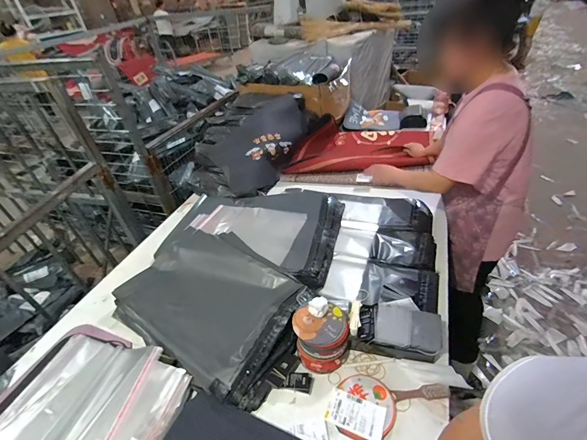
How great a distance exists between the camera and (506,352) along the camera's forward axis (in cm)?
151.9

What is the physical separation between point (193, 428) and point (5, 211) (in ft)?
6.623

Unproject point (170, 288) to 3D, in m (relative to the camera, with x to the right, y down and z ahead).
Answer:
(-0.399, 0.223, 0.986)

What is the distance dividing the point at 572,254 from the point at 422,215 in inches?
55.22

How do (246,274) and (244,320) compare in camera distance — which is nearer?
(244,320)

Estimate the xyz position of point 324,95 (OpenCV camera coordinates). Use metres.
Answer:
(0.182, -0.722, 1.760)

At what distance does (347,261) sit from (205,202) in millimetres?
769

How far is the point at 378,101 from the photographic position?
2643mm

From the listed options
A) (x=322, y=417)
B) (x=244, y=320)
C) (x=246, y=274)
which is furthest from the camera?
(x=246, y=274)

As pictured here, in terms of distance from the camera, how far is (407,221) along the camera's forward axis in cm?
114.3

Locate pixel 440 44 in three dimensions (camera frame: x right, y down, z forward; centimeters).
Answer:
(50.4, -60.3, 104.0)

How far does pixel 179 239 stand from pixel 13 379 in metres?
0.628

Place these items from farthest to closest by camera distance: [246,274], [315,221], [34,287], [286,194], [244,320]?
[34,287], [286,194], [315,221], [246,274], [244,320]

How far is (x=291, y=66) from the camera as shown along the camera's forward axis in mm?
1908

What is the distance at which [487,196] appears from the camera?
3.509 feet

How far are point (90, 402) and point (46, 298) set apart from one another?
4.374 ft

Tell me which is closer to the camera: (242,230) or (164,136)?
(242,230)

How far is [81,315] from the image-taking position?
1.031 meters

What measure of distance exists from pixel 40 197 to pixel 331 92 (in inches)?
73.38

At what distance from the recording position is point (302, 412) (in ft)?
2.411

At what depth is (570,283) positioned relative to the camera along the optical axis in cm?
172.4

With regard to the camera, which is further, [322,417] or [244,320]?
[244,320]

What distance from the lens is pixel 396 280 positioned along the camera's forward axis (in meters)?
0.945
